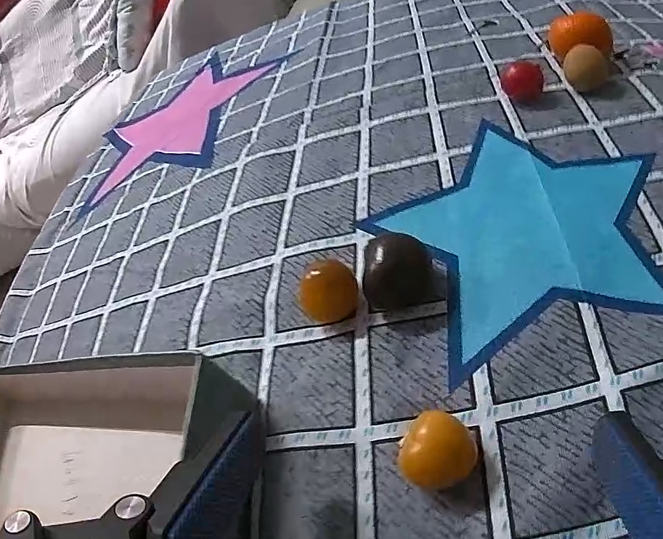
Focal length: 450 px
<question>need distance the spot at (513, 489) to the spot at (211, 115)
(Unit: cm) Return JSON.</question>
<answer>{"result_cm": 33.7}</answer>
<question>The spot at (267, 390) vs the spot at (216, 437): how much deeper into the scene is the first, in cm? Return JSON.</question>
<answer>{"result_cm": 5.9}</answer>
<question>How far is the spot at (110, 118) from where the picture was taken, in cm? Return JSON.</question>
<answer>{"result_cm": 93.3}</answer>
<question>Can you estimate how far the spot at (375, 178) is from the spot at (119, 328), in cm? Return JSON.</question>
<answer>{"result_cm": 15.5}</answer>
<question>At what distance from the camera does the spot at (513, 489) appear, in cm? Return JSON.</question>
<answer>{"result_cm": 10.6}</answer>
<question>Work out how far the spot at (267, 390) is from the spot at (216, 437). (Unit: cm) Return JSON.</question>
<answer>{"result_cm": 6.0}</answer>
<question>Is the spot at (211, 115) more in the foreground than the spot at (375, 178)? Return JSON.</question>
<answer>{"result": false}</answer>
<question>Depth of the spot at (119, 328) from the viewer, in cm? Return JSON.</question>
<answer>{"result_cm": 22.2}</answer>
